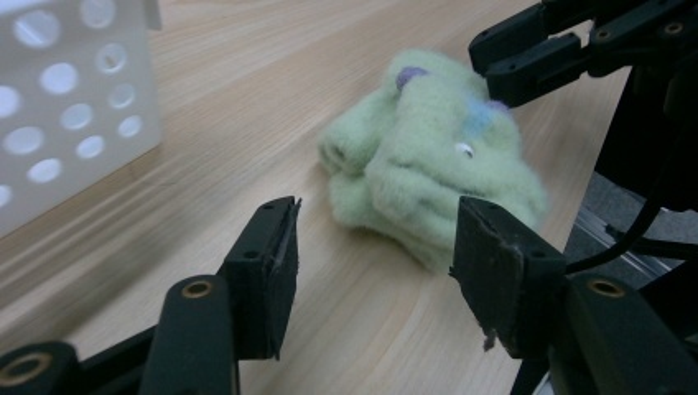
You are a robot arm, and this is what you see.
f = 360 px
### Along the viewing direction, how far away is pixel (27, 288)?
The camera is 115 millimeters from pixel (27, 288).

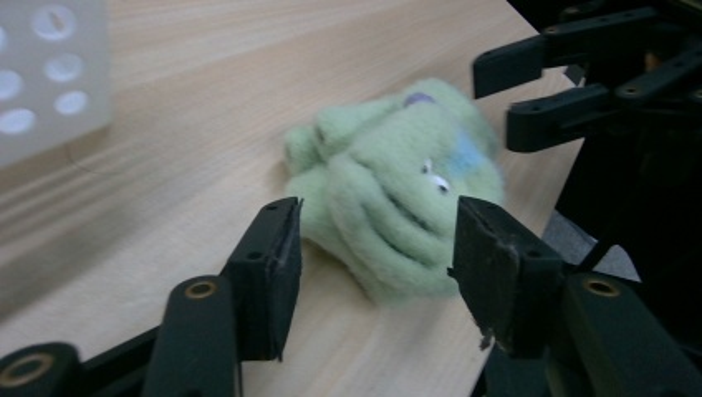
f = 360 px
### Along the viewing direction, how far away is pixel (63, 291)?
The camera is 107 millimeters from pixel (63, 291).

